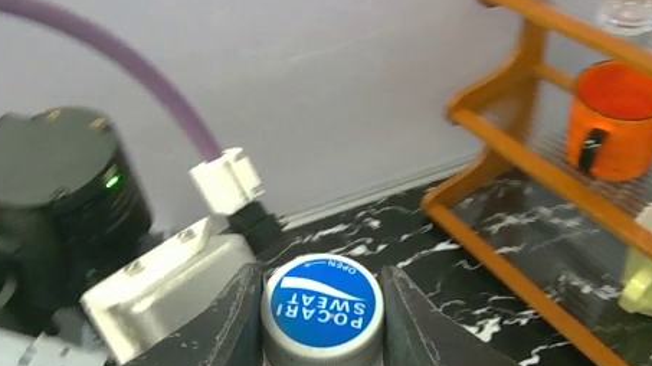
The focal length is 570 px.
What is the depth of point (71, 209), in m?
0.217
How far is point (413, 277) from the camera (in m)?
0.698
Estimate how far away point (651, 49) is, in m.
0.468
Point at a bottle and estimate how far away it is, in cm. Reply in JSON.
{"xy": [333, 346], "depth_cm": 11.9}
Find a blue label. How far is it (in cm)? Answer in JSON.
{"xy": [323, 300], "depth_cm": 12.6}
